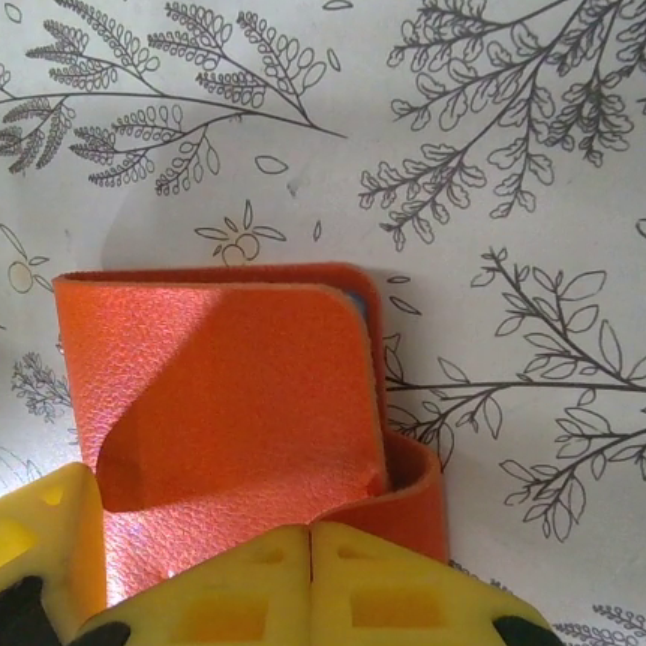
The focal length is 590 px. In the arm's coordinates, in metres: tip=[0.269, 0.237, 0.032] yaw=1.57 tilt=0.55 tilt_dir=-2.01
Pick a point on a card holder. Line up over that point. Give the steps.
Card holder: at (225, 393)
Where the gripper would land: (337, 523)
Offset right in the picture ~ -0.021 m
Offset up in the picture ~ 0.021 m
Picture right, in the arm's axes = (cos(yaw), sin(yaw)) = (cos(1.57), sin(1.57)) = (0.001, 1.000)
Picture up, in the arm's axes = (-sin(yaw), cos(yaw)) = (-1.000, 0.001)
Move = offset right * picture right + offset up * picture up = -0.021 * (0.001, 1.000) + 0.021 * (-1.000, 0.001) = (-0.021, -0.021) m
New position = tip + move = (0.269, 0.237) + (-0.021, -0.021) = (0.248, 0.216) m
Length of the move = sqrt((-0.021)**2 + (-0.021)**2) = 0.030 m
Lined up already (within 0.02 m)? 0.030 >= 0.02, so no
